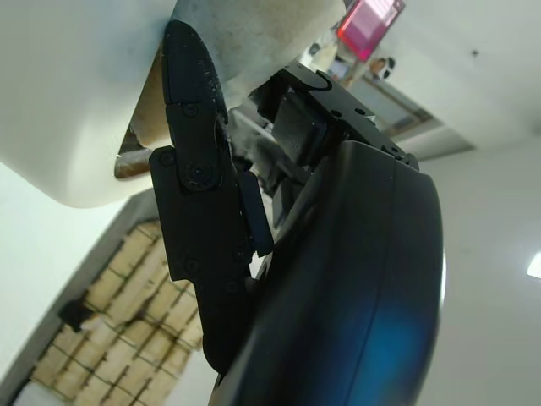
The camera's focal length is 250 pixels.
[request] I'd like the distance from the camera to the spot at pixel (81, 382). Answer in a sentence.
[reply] The camera is separated from the spot at pixel (81, 382) by 2792 millimetres.
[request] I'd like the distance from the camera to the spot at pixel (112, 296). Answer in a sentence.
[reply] The camera is separated from the spot at pixel (112, 296) by 2944 millimetres.
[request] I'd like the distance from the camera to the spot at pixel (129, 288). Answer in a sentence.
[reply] The camera is separated from the spot at pixel (129, 288) by 3007 millimetres.
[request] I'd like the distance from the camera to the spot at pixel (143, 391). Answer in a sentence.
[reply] The camera is separated from the spot at pixel (143, 391) by 2961 millimetres.
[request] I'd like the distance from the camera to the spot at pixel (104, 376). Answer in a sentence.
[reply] The camera is separated from the spot at pixel (104, 376) by 2868 millimetres.
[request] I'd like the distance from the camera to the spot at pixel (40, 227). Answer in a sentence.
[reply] The camera is separated from the spot at pixel (40, 227) by 355 millimetres.
